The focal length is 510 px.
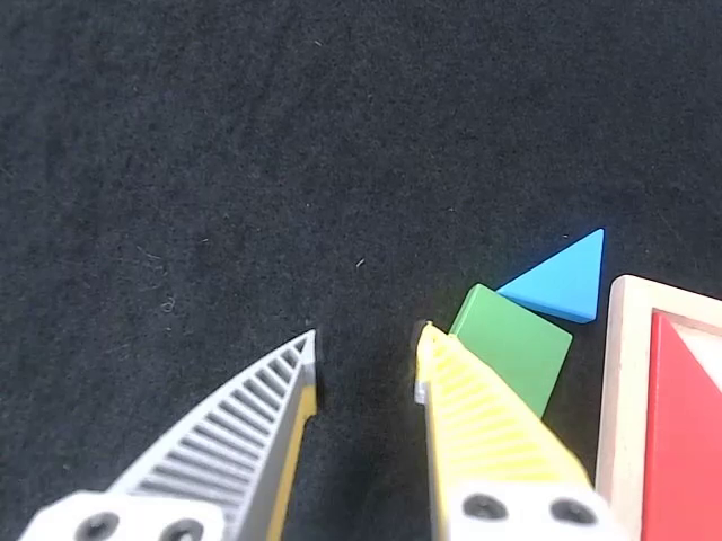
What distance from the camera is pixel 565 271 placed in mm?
174

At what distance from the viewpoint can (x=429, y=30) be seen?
8.18 inches

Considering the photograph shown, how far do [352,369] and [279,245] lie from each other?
0.156 ft

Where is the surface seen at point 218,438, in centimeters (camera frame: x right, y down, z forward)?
(-2.3, 3.1, 9.1)

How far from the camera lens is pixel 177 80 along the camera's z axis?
0.613 feet

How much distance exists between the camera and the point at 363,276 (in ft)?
0.56

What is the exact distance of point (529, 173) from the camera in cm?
19.2

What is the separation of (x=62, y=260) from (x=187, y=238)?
0.04 metres

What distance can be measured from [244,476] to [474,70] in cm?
17.7

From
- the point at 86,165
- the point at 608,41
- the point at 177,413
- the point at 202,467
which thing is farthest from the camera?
the point at 608,41

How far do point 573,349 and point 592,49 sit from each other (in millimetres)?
128

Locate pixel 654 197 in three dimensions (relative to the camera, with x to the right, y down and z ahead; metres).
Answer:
(0.116, -0.025, 0.195)

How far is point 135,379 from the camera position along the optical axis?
153 mm

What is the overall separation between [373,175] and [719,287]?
0.13 m

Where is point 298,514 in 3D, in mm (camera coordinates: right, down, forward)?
(-14, 71, 147)

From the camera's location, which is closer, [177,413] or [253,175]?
[177,413]

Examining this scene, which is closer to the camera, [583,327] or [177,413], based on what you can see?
[177,413]

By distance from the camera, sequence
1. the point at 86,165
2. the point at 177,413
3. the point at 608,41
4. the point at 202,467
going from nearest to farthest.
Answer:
the point at 202,467 < the point at 177,413 < the point at 86,165 < the point at 608,41

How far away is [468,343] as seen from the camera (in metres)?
0.16

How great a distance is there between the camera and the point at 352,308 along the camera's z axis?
0.17 m

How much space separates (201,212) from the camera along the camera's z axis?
0.17m

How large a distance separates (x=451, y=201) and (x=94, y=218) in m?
0.12
